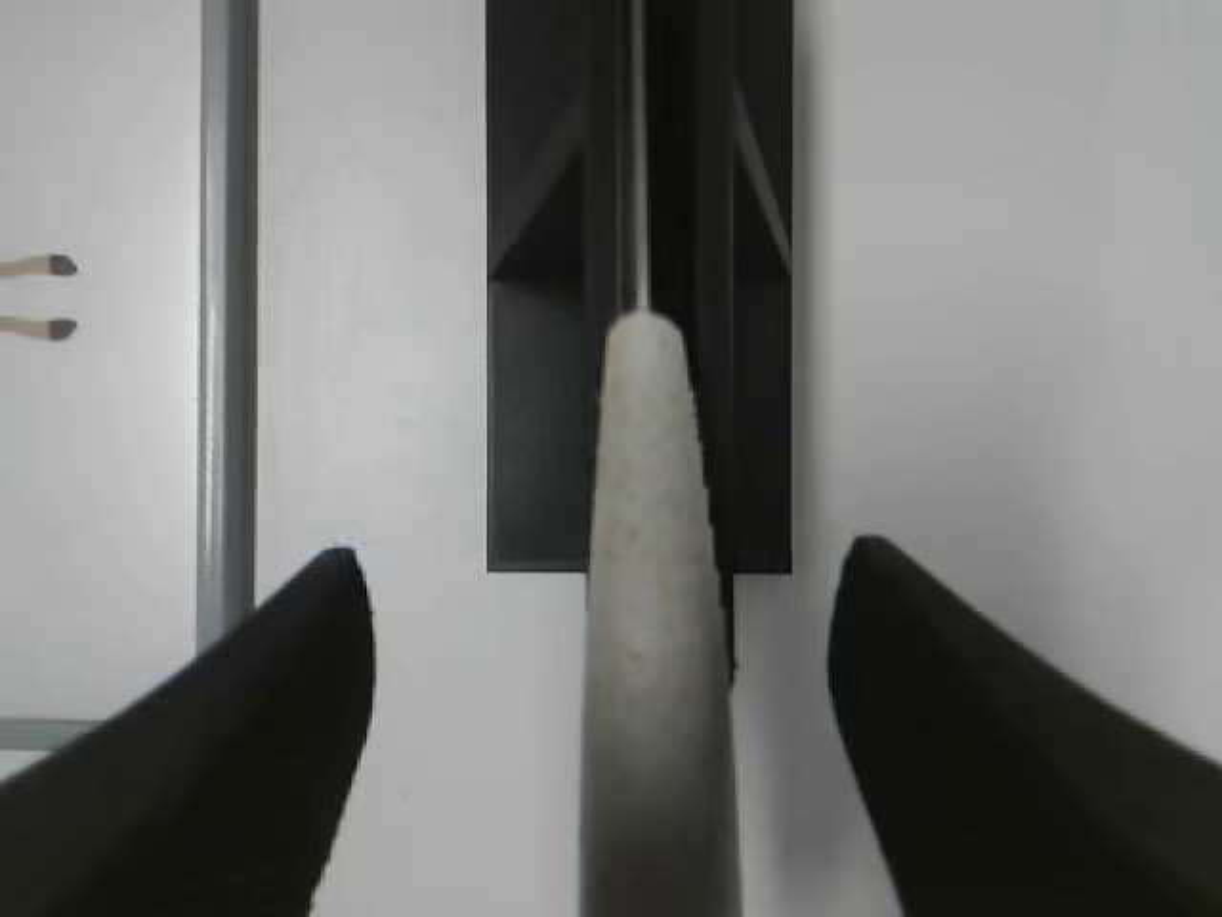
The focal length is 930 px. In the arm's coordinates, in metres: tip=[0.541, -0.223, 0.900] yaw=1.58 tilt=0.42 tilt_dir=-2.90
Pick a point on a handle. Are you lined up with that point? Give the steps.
Handle: at (659, 669)
Where the gripper would land: (605, 620)
Error right in the picture ≈ 0.007 m
Error up in the picture ≈ 0.000 m
Picture right, in the arm's axes = (cos(yaw), sin(yaw)) = (cos(1.58), sin(1.58)) = (-0.009, 1.000)
Picture up, in the arm's axes = (-sin(yaw), cos(yaw)) = (-1.000, -0.009)
Move = error right * picture right + error up * picture up = 0.007 * (-0.009, 1.000) + 0.000 * (-1.000, -0.009) = (0.000, 0.007) m
Goal = tip + move = (0.541, -0.223) + (0.000, 0.007) = (0.541, -0.216) m
Length of the move = sqrt(0.000^2 + 0.007^2) = 0.007 m
Lined up (within 0.02 m)? 0.007 < 0.02, so yes
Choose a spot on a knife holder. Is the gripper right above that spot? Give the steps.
Knife holder: at (545, 423)
Where the gripper would land: (605, 620)
Error right in the picture ≈ -0.025 m
Error up in the picture ≈ 0.023 m
Picture right, in the arm's axes = (cos(yaw), sin(yaw)) = (cos(1.58), sin(1.58)) = (-0.009, 1.000)
Picture up, in the arm's axes = (-sin(yaw), cos(yaw)) = (-1.000, -0.009)
Move = error right * picture right + error up * picture up = -0.025 * (-0.009, 1.000) + 0.023 * (-1.000, -0.009) = (-0.023, -0.025) m
Goal = tip + move = (0.541, -0.223) + (-0.023, -0.025) = (0.518, -0.248) m
Length of the move = sqrt((-0.023)^2 + (-0.025)^2) = 0.034 m
Lined up (within 0.02 m)? 0.034 >= 0.02, so no
